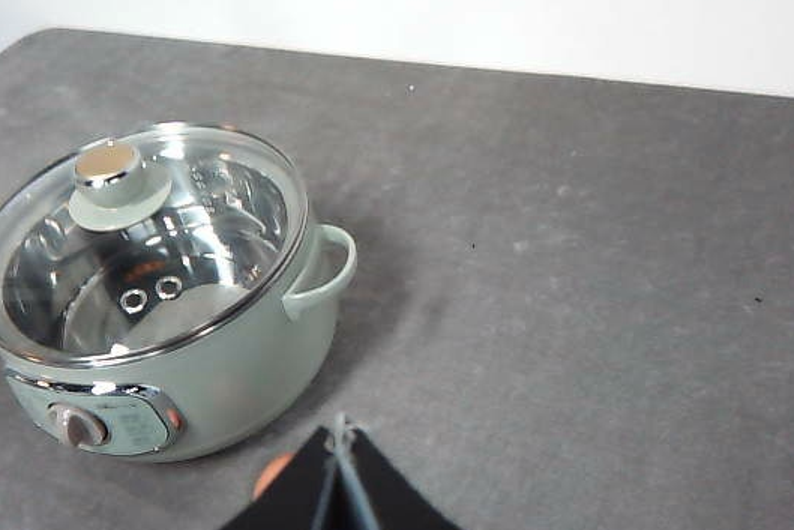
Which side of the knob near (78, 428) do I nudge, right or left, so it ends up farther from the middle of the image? right
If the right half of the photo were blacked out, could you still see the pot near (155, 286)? yes
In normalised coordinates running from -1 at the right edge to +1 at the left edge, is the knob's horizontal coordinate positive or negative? positive
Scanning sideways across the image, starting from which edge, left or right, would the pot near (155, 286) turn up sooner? left
